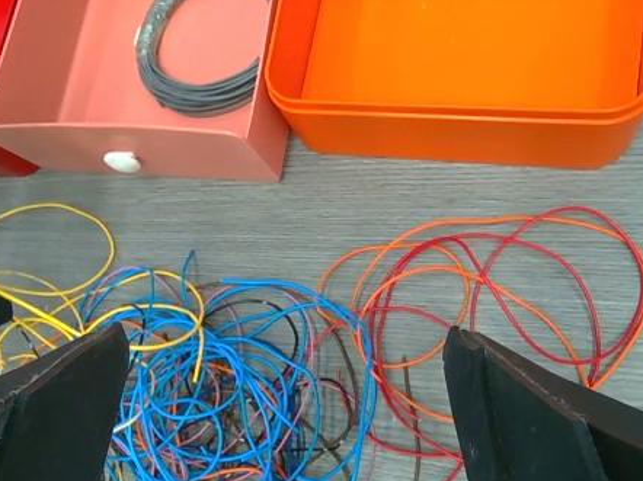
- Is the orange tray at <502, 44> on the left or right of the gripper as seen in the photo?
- right
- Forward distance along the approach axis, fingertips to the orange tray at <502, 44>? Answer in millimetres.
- 222 millimetres
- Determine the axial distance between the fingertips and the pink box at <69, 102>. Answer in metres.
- 0.274 metres
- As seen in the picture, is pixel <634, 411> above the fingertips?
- no
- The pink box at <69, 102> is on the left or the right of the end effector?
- left
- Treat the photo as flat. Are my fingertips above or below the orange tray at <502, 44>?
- below
